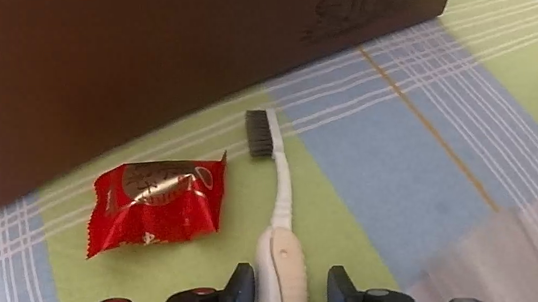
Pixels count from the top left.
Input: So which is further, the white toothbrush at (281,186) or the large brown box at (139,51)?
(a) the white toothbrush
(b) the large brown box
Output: (a)
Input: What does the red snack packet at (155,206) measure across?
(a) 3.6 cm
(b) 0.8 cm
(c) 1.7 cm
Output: (a)
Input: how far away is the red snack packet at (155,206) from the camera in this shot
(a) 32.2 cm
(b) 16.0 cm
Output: (b)
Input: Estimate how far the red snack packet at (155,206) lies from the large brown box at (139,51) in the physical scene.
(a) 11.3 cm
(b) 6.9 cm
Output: (b)
